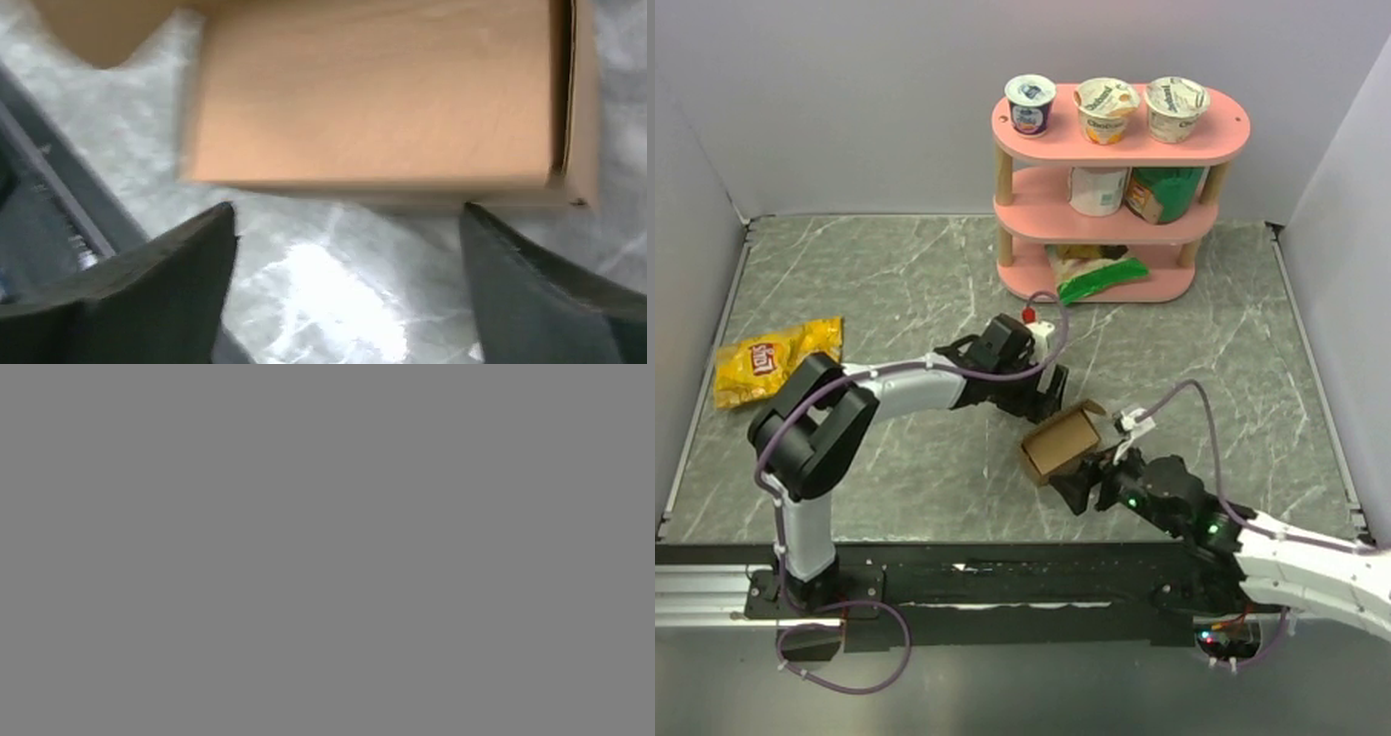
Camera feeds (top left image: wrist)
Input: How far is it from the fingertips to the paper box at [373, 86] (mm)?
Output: Something like 45 millimetres.
